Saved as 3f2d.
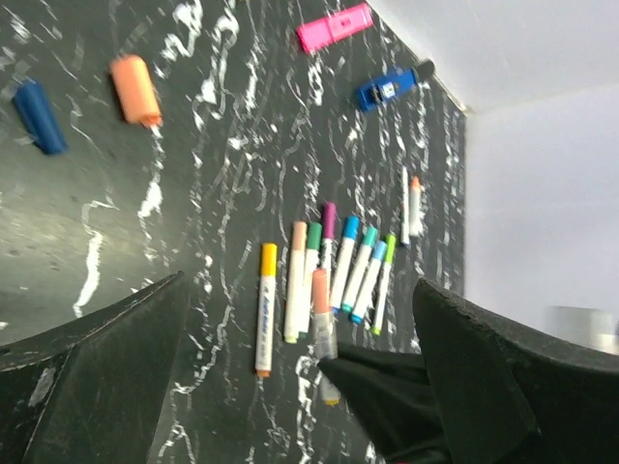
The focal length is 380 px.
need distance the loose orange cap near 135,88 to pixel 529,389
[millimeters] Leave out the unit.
271
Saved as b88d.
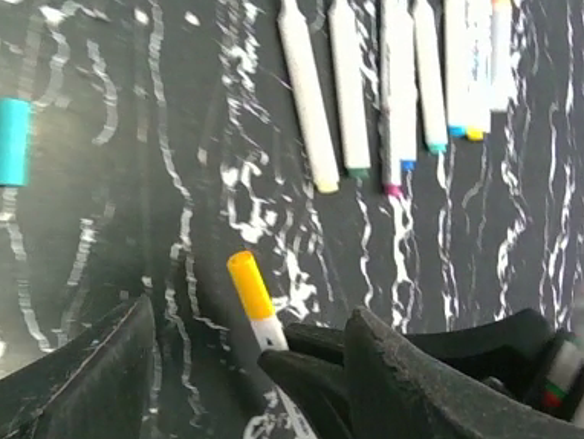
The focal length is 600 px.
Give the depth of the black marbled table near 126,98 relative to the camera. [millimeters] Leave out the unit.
246
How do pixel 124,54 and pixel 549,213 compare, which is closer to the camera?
pixel 124,54
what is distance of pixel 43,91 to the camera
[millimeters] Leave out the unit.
220
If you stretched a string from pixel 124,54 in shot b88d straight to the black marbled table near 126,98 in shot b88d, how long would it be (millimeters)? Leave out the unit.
18
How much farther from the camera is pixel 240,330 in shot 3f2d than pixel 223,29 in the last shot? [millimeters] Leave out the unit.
56
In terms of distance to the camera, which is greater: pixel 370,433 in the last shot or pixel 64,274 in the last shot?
pixel 64,274 in the last shot
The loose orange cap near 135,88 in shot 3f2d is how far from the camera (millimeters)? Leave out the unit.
253
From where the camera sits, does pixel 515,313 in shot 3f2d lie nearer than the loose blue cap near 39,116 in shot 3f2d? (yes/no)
no
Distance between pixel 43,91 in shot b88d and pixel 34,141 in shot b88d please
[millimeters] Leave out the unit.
19
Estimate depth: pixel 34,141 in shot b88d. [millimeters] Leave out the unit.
219
